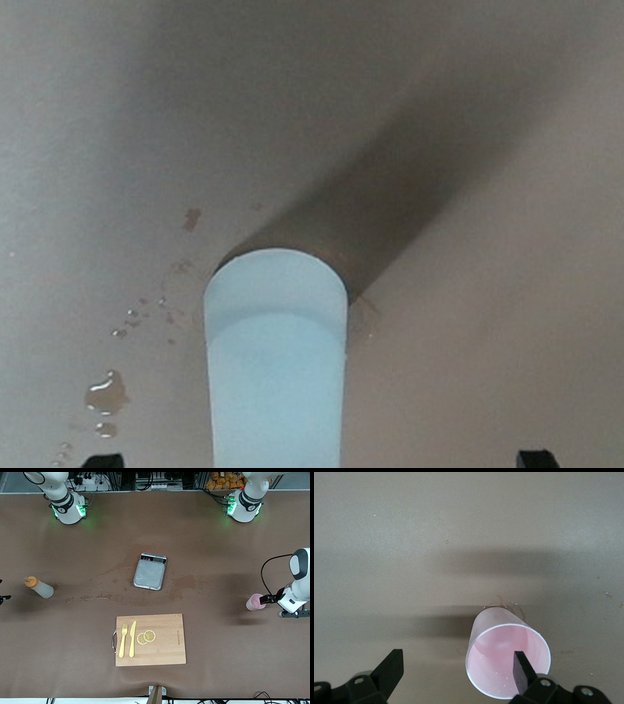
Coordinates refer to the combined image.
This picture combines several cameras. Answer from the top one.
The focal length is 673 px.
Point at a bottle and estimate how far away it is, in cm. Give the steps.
Location: (274, 391)
Opposite edges: (212, 439), (340, 439)
Apparent size = 340 - 212 = 128 px
True size: about 5.0 cm
Depth = focal length * true size / apparent size = 673 * 5.0 / 128 = 26.3 cm
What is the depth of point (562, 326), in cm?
38.0
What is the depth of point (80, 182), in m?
0.289
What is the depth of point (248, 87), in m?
0.270
